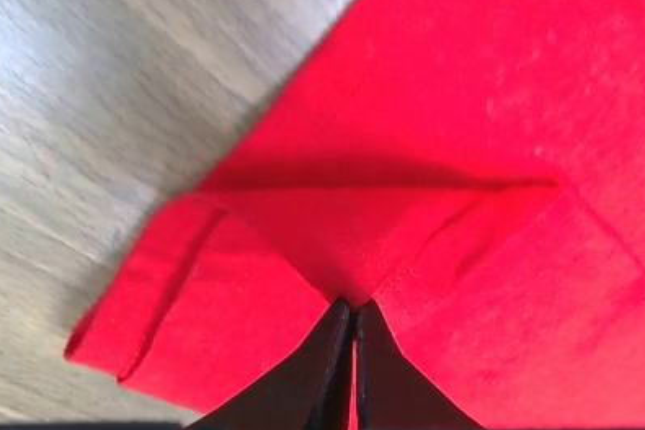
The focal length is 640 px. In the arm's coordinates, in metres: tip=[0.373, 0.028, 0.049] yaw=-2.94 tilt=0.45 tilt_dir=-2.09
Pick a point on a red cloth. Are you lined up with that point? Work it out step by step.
Red cloth: pixel (511, 154)
Where the gripper would land: (325, 257)
Error right in the picture ~ 0.055 m
Error up in the picture ~ 0.021 m
Picture right, in the arm's axes = (cos(yaw), sin(yaw)) = (cos(-2.94), sin(-2.94)) = (-0.980, -0.200)
Picture up, in the arm's axes = (-sin(yaw), cos(yaw)) = (0.200, -0.980)
Move = error right * picture right + error up * picture up = 0.055 * (-0.980, -0.200) + 0.021 * (0.200, -0.980) = (-0.050, -0.032) m
New position = tip + move = (0.373, 0.028) + (-0.050, -0.032) = (0.323, -0.004) m
Distance to move = sqrt((-0.050)**2 + (-0.032)**2) = 0.059 m
Lined up (within 0.02 m)? 0.059 >= 0.02, so no
